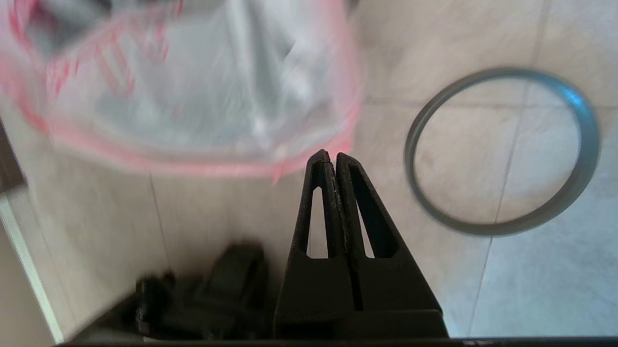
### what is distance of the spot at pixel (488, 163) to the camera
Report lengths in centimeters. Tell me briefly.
The camera sees the spot at pixel (488, 163) at a depth of 46.3 cm.

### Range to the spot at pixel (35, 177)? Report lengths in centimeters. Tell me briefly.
The spot at pixel (35, 177) sits 63.6 cm from the camera.

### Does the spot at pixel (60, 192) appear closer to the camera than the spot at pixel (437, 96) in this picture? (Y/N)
N

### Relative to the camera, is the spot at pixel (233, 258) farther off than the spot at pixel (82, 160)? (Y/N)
N

